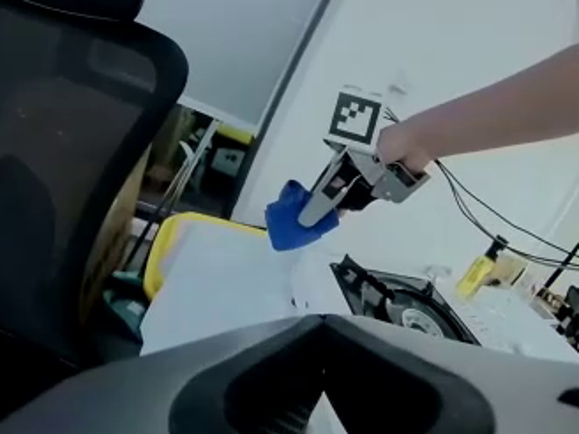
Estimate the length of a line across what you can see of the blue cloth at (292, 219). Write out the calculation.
Actual span ≈ 8.0 cm
Opposite edges: (272, 203), (316, 239)
Apparent span = √((316 − 272)² + (239 − 203)²) = 57 px
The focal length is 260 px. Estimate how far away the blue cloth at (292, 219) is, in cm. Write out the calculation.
Distance = focal length × actual span ÷ apparent span = 260 × 8.0 ÷ 57 = 36.5 cm
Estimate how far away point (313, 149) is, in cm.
102.3
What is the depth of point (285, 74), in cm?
112.4
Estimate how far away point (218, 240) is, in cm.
41.8
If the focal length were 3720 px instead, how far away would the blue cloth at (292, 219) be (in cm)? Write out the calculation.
Distance = focal length × actual span ÷ apparent span = 3720 × 8.0 ÷ 57 = 522.1 cm
